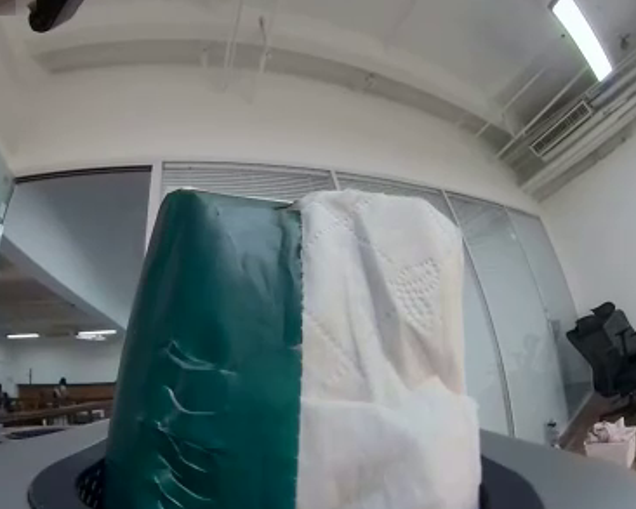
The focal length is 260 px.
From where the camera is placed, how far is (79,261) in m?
1.819

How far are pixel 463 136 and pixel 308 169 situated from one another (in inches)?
93.06

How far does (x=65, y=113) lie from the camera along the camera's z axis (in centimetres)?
110.2

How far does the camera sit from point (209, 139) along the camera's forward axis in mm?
1416

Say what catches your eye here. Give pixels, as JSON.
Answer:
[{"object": "packet", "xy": [275, 429]}]

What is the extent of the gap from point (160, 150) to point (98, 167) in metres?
0.353

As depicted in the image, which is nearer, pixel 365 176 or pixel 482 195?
pixel 365 176

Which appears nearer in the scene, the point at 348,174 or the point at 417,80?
the point at 348,174

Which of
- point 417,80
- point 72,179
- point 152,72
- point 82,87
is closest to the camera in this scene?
point 72,179

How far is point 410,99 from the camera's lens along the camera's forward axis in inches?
100.24

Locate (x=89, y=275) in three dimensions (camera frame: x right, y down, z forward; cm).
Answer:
(-221.6, 15.3, 197.9)

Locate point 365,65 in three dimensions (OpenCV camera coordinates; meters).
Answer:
(0.422, -1.524, 1.928)

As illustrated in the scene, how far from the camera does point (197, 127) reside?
4.674 feet

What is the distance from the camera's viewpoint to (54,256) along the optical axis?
143.4cm

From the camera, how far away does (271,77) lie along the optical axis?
1.946m

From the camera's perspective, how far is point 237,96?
1.684 metres

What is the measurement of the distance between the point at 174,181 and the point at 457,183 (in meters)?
2.297

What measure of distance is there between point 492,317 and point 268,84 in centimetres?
240.6
